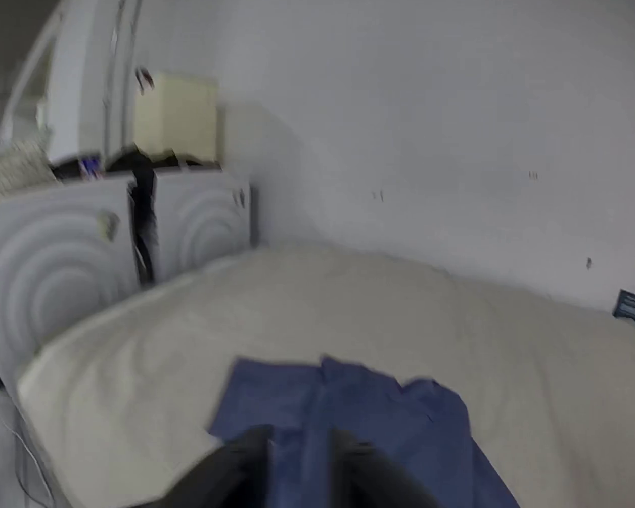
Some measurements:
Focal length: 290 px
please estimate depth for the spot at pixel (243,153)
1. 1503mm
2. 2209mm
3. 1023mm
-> 1. 1503mm
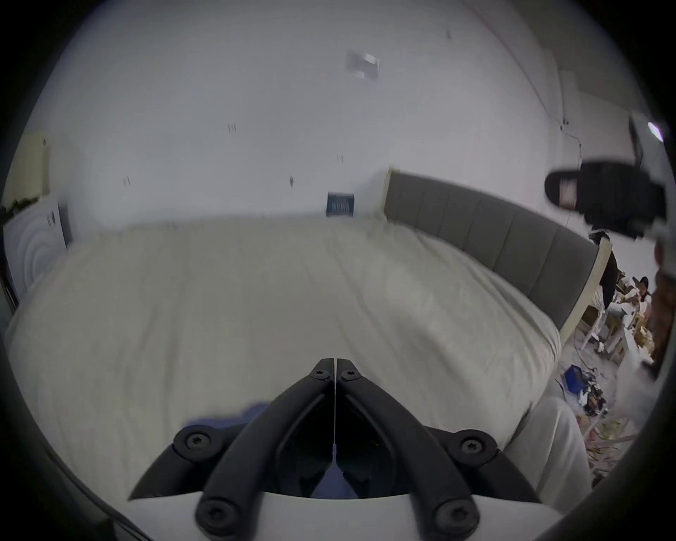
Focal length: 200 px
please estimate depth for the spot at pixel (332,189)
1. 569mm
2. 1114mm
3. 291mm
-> 2. 1114mm
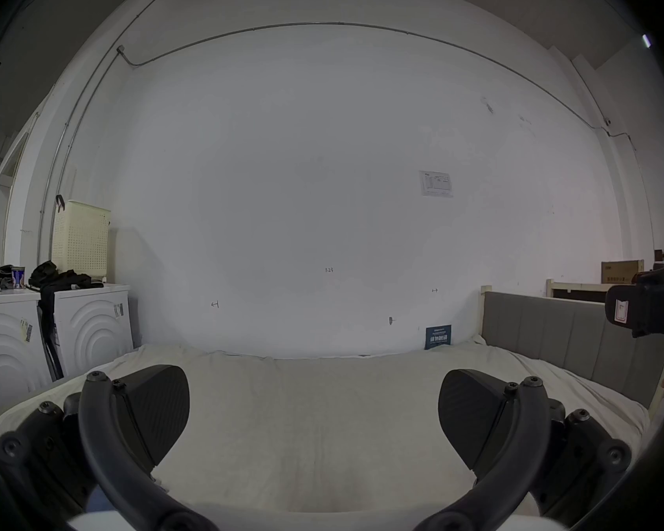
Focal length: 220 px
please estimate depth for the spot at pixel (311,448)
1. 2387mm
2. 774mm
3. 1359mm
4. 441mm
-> 4. 441mm
